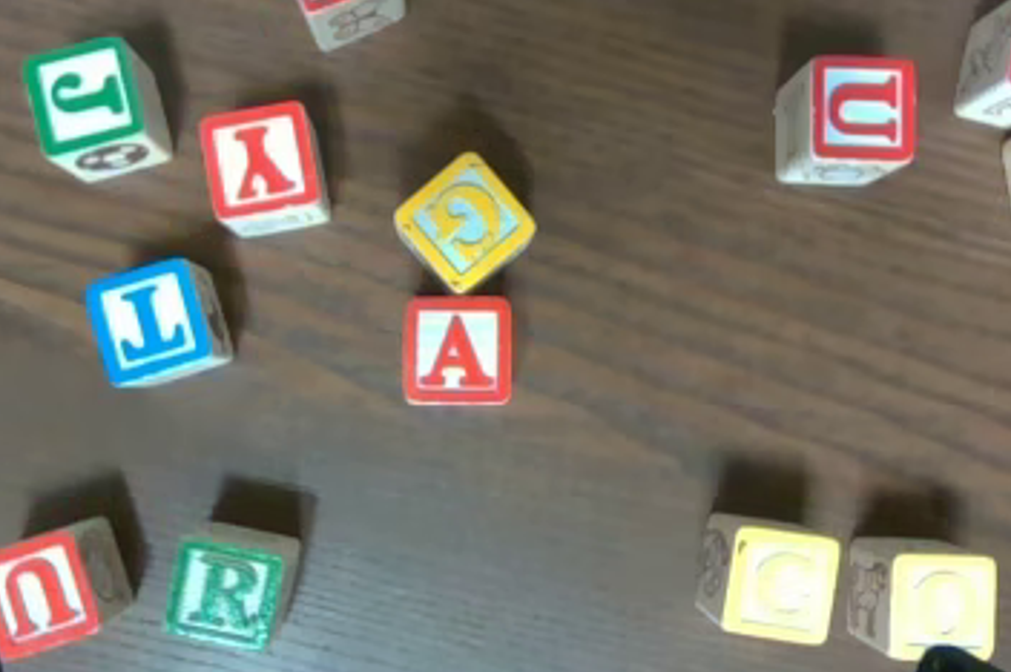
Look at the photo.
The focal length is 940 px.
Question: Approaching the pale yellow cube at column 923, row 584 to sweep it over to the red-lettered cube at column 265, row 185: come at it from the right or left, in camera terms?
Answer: Right.

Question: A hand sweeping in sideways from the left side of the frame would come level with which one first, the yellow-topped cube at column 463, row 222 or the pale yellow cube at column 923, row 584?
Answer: The yellow-topped cube.

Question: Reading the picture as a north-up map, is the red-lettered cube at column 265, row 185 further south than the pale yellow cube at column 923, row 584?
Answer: No.

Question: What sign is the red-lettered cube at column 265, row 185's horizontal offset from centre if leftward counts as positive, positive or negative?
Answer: Positive.

